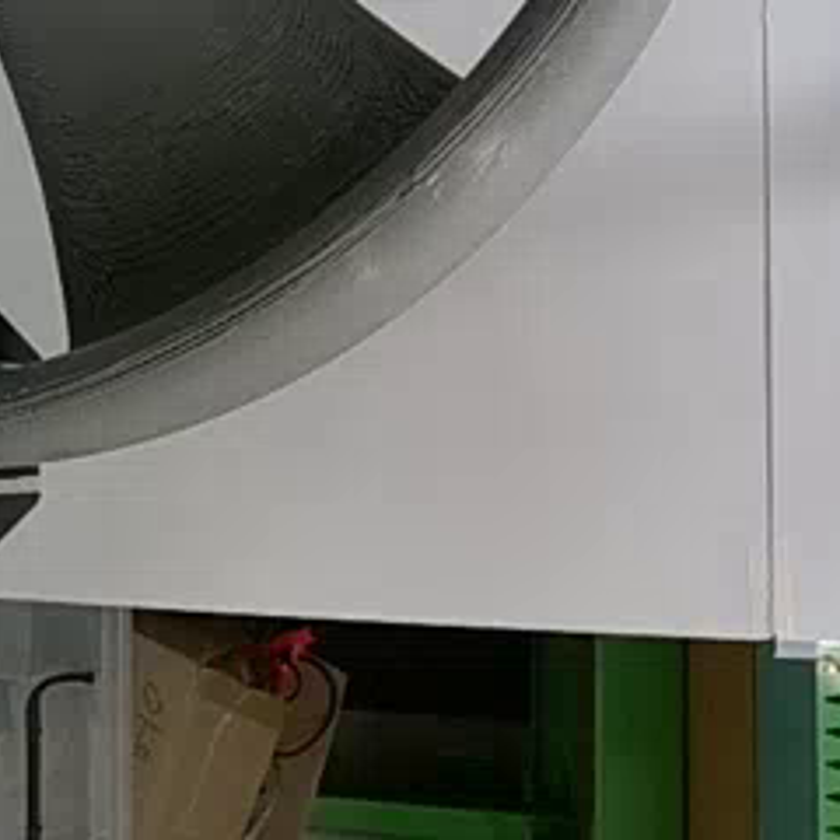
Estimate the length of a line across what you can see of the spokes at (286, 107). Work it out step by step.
Physical span ≈ 7.3 cm
Opposite edges: (41, 172), (440, 67)
Span in the image = √((440 - 41)² + (172 - 67)²) = 413 px
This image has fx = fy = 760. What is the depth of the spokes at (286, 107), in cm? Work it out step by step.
Distance from the camera = focal length · physical span / span in the image = 760 · 7.3 / 413 = 13.4 cm
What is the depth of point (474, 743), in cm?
131.5
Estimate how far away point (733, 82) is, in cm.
39.3
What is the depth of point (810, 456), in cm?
37.8
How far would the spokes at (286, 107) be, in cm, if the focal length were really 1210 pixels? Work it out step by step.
Distance from the camera = focal length · physical span / span in the image = 1210 · 7.3 / 413 = 21.4 cm
